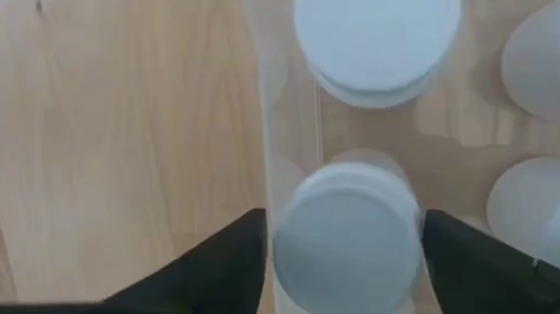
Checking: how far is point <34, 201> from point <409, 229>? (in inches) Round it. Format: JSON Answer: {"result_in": 8}
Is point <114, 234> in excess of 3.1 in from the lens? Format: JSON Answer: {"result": true}
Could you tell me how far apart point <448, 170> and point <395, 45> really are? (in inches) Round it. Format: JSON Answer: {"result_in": 3}
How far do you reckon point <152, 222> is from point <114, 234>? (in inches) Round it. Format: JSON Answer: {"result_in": 1}
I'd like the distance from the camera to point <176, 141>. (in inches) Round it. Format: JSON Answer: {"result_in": 7}
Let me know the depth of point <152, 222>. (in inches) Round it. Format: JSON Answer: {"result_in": 7}
